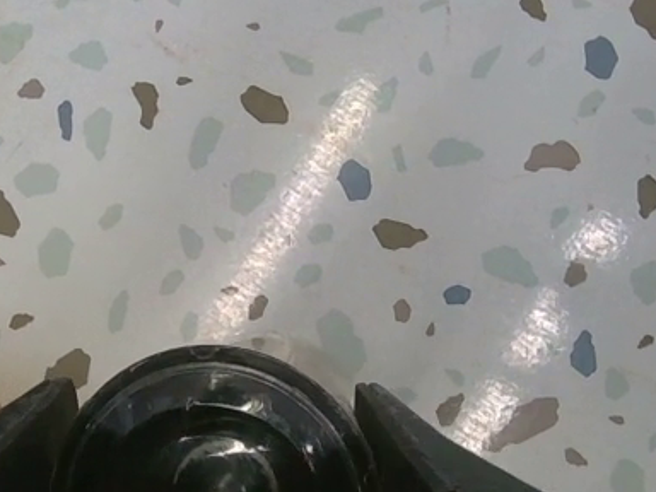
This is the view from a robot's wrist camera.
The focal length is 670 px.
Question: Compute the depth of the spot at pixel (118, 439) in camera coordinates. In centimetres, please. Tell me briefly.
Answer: The depth of the spot at pixel (118, 439) is 11.6 centimetres.

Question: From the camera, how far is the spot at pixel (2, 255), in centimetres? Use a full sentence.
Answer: From where the picture was taken, the spot at pixel (2, 255) is about 25.6 centimetres away.

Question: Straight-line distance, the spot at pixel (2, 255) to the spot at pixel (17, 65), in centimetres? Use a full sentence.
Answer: The vector from the spot at pixel (2, 255) to the spot at pixel (17, 65) has a length of 7.8 centimetres.

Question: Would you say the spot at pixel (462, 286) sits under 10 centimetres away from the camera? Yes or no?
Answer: No.

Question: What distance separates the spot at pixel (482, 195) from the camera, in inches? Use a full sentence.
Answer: The camera is separated from the spot at pixel (482, 195) by 10.1 inches.

